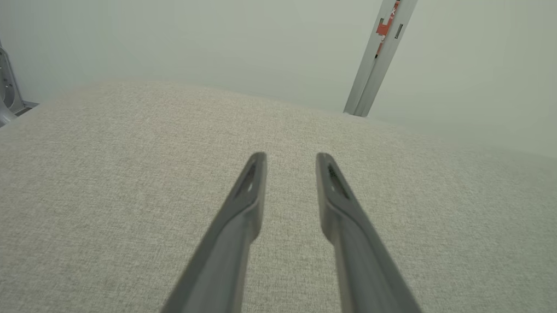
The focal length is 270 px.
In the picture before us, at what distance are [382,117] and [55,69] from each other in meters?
0.954

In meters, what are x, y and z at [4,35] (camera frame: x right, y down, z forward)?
(-0.750, -0.331, 0.686)

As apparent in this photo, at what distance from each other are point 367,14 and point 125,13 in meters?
0.600

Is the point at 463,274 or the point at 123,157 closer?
the point at 463,274

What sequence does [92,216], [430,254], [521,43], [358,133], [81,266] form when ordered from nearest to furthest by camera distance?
[81,266], [92,216], [430,254], [358,133], [521,43]

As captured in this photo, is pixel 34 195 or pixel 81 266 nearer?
pixel 81 266

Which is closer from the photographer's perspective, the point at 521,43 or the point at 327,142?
the point at 327,142

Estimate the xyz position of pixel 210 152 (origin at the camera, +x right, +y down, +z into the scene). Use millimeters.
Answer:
(-74, -5, 290)

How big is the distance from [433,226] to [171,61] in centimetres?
71.2

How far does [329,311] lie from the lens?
18.3 centimetres

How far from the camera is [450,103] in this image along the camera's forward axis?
0.746 metres

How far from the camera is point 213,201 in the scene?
0.238 metres

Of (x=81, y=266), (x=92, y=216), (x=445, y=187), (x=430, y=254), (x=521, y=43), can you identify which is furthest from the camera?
(x=521, y=43)

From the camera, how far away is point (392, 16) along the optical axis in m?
0.627

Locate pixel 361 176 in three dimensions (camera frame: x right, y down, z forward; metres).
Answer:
(0.094, 0.022, 0.302)

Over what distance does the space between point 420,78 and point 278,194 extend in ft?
2.128

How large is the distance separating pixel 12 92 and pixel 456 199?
112.2 cm

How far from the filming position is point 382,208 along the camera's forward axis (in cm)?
26.6

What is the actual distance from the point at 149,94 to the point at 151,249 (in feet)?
0.863

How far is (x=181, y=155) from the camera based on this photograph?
27.8 cm

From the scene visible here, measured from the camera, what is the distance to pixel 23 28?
2.212ft

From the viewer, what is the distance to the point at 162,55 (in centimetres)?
70.5

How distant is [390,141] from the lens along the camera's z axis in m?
0.393
